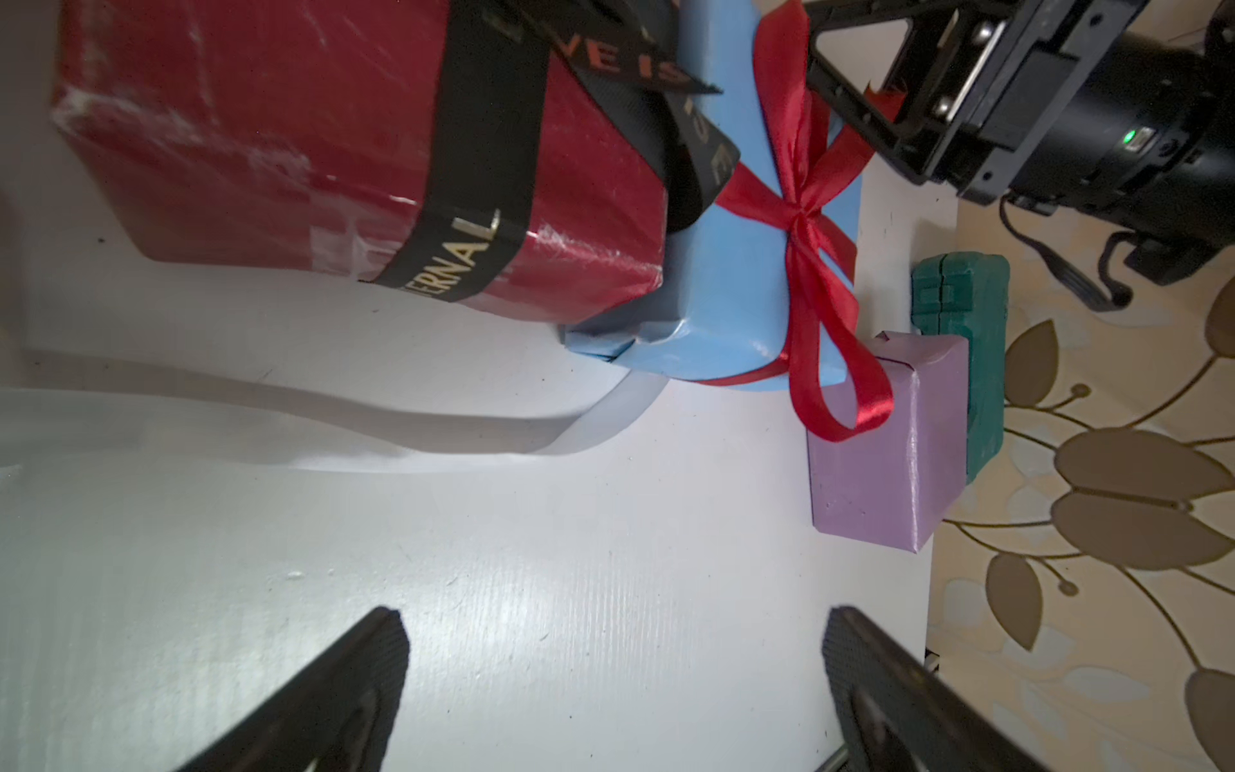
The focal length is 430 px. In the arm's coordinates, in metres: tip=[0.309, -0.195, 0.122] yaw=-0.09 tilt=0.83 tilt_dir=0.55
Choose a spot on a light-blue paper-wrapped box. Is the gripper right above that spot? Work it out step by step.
Light-blue paper-wrapped box: at (709, 328)
Where the gripper would land: (444, 517)
Offset right in the image ≈ 0.063 m
Offset up in the image ≈ 0.069 m
Image right, in the arm's axes = (cos(yaw), sin(yaw)) = (cos(-0.09), sin(-0.09)) = (0.996, -0.090)
Image up, in the arm's axes = (-sin(yaw), cos(yaw)) = (0.090, 0.996)
Move = offset right × image right + offset up × image up = 0.063 × (0.996, -0.090) + 0.069 × (0.090, 0.996) = (0.069, 0.063) m
Goal = tip + move = (0.309, -0.195) + (0.069, 0.063) = (0.378, -0.132) m
Length of the move = √(0.069² + 0.063²) = 0.093 m
Lined up (within 0.02 m)? 0.093 ≥ 0.02, so no
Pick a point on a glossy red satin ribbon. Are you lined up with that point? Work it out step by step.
Glossy red satin ribbon: at (817, 170)
Where the gripper would land: (444, 517)
Offset right in the image ≈ 0.126 m
Offset up in the image ≈ 0.137 m
Image right, in the arm's axes = (cos(yaw), sin(yaw)) = (cos(-0.09), sin(-0.09)) = (0.996, -0.090)
Image up, in the arm's axes = (-sin(yaw), cos(yaw)) = (0.090, 0.996)
Move = offset right × image right + offset up × image up = 0.126 × (0.996, -0.090) + 0.137 × (0.090, 0.996) = (0.138, 0.125) m
Goal = tip + move = (0.309, -0.195) + (0.138, 0.125) = (0.447, -0.070) m
Length of the move = √(0.138² + 0.125²) = 0.186 m
Lined up (within 0.02 m)? 0.186 ≥ 0.02, so no
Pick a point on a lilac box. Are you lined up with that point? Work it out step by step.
Lilac box: at (885, 478)
Where the gripper would land: (444, 517)
Offset right in the image ≈ 0.293 m
Offset up in the image ≈ -0.015 m, ignoring height (the point only appears above the landing spot because of the viewpoint)
Image right, in the arm's axes = (cos(yaw), sin(yaw)) = (cos(-0.09), sin(-0.09)) = (0.996, -0.090)
Image up, in the arm's axes = (-sin(yaw), cos(yaw)) = (0.090, 0.996)
Move = offset right × image right + offset up × image up = 0.293 × (0.996, -0.090) + (-0.015) × (0.090, 0.996) = (0.290, -0.041) m
Goal = tip + move = (0.309, -0.195) + (0.290, -0.041) = (0.599, -0.236) m
Length of the move = √(0.290² + (-0.041)²) = 0.293 m
Lined up (within 0.02 m)? 0.293 ≥ 0.02, so no
